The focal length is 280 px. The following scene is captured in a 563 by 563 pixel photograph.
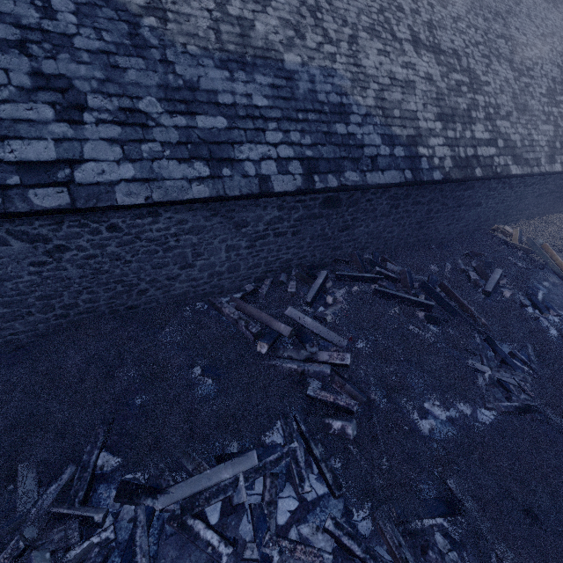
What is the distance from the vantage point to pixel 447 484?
4.36 metres

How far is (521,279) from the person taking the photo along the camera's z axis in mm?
9812

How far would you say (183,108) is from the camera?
4770 mm

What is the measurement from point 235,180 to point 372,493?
5633 mm

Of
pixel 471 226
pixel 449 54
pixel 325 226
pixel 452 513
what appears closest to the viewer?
pixel 452 513

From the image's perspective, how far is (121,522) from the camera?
3.67 m

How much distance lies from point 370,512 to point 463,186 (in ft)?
29.8

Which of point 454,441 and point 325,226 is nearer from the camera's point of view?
point 454,441

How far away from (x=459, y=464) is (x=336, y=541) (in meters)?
2.60

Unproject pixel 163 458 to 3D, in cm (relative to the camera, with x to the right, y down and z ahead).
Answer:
(-172, 258, 409)

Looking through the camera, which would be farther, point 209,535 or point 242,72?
point 242,72

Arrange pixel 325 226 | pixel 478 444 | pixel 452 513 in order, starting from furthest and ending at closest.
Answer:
pixel 325 226
pixel 478 444
pixel 452 513

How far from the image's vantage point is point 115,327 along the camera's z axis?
557cm

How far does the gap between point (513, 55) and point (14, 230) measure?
1631 centimetres

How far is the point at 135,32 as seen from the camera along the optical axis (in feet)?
14.9

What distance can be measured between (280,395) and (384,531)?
228 cm

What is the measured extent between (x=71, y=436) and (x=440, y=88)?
460 inches

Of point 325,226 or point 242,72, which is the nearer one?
point 242,72

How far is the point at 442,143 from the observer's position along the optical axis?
793cm

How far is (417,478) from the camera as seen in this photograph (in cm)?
430

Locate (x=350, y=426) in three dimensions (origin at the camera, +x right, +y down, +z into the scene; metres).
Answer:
(1.14, 2.38, 4.64)

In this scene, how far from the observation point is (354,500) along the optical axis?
14.0ft

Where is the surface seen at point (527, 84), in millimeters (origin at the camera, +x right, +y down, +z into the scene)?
(9505, -7601, 10883)
